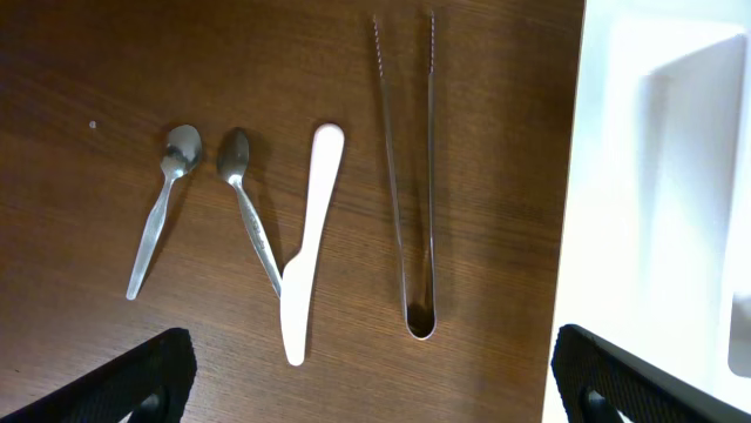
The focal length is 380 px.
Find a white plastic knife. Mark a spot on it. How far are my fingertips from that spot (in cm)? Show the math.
Where the fingertips would meet: pixel (372, 347), depth ≈ 9.5 cm
White plastic knife: pixel (298, 274), depth ≈ 27.7 cm
Ahead = object depth - fingertip depth = 27.7 - 9.5 = 18.2 cm
Right of the fingertips ≈ -5.6 cm
Down from the fingertips ≈ 1.1 cm
Total distance = √(ahead² + right² + down²) = √(18.2² + (-5.6)² + 1.1²) = 19.1 cm
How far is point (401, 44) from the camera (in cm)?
27.9
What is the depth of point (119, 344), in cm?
28.7
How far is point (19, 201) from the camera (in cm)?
29.7
